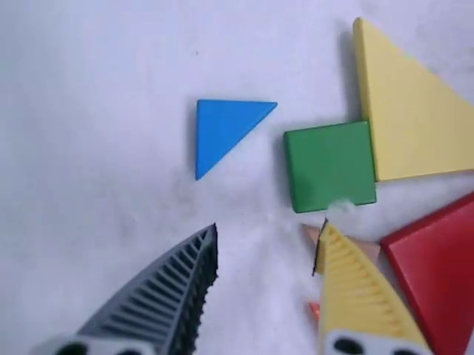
Which side of the yellow triangle near (415, 119) is the inner side, facing the green square, in the image, left or right?
Answer: Left
Excluding the object nearer the right edge of the view, which one remains, the light blue triangle near (223, 129) or the green square?
Answer: The light blue triangle
To keep the yellow triangle near (415, 119) from colliding with the light blue triangle near (223, 129), which sideways direction in the image should it not be moved, right or left?
Answer: Left
